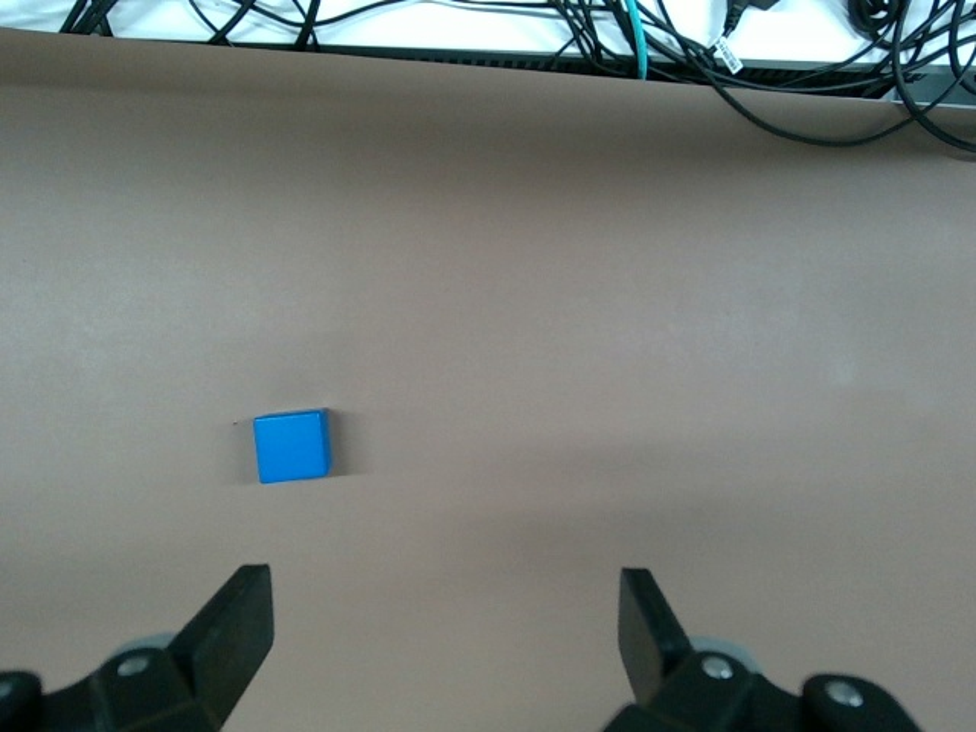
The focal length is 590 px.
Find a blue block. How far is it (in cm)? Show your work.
Position in the image: (293, 446)
Edges: (257, 450), (328, 443)
Apparent size = √((328 − 257)² + (450 − 443)²) = 71 px
Physical size ≈ 5.2 cm
Distance from the camera = focal length × physical size / apparent size = 590 × 5.2 / 71 = 43.2 cm
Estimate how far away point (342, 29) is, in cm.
49.4
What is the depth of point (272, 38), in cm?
48.3
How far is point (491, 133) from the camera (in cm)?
51.6
